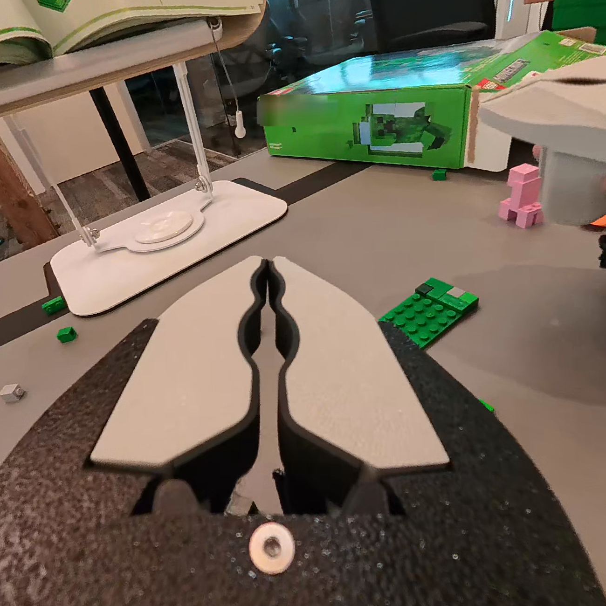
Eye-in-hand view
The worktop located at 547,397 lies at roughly 0.185 m from the camera.
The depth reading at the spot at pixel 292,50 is 3.147 m.
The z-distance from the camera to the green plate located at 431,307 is 0.237 m.
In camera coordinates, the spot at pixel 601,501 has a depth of 0.151 m.
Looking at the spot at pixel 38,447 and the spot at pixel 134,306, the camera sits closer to the spot at pixel 38,447.
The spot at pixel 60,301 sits 0.304 m from the camera.
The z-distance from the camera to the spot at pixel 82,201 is 2.640 m.
